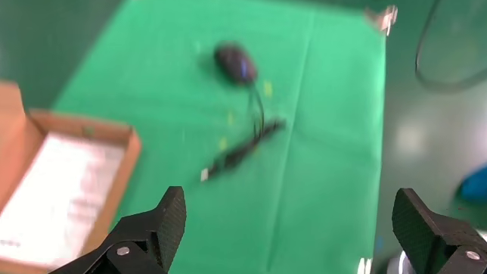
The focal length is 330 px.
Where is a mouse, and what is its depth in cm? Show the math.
Position in the image: (236, 63)
Opposite edges: (222, 43), (250, 84)
Size in the image = √((250 - 222)² + (84 - 43)²) = 50 px
True size ≈ 9.0 cm
Distance from the camera = focal length × true size / size in the image = 330 × 9.0 / 50 = 59.4 cm
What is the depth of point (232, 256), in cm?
45.1
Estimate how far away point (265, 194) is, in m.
0.492
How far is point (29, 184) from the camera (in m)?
0.479
